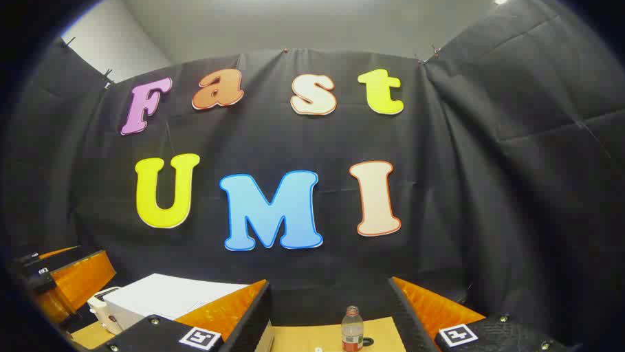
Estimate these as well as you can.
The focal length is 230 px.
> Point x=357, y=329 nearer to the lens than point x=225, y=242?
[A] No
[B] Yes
B
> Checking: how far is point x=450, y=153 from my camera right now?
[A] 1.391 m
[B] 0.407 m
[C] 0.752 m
C
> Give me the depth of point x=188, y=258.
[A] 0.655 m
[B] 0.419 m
A
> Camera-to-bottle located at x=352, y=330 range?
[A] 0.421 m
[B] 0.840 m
A
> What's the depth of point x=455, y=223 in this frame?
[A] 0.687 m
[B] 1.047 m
A
